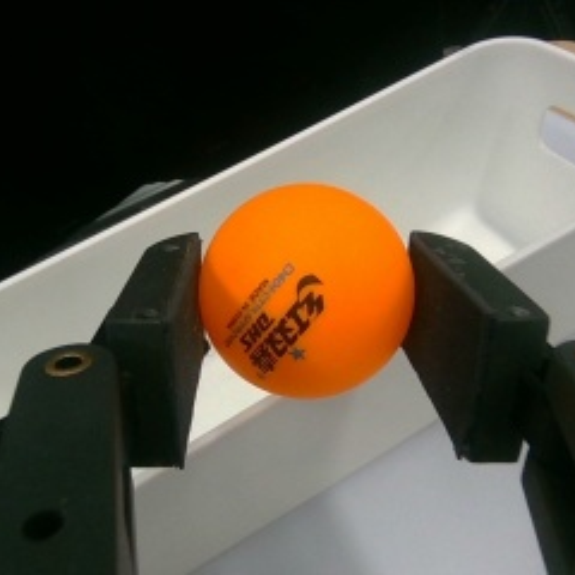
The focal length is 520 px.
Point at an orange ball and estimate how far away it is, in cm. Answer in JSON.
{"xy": [305, 283], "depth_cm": 8.9}
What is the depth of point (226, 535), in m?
0.187
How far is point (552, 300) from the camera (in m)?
0.184
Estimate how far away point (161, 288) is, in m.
0.087
